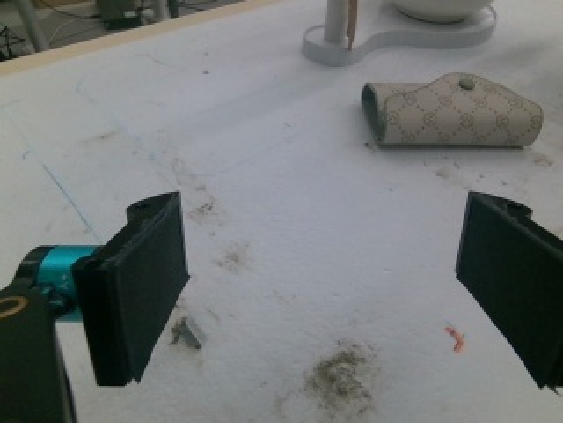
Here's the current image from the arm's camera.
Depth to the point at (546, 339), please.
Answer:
Approx. 7.3 centimetres.
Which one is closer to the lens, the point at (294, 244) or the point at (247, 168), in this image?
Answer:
The point at (294, 244).
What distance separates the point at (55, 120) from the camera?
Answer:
Approx. 26.7 centimetres.
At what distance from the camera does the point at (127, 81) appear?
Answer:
Approx. 30.8 centimetres.
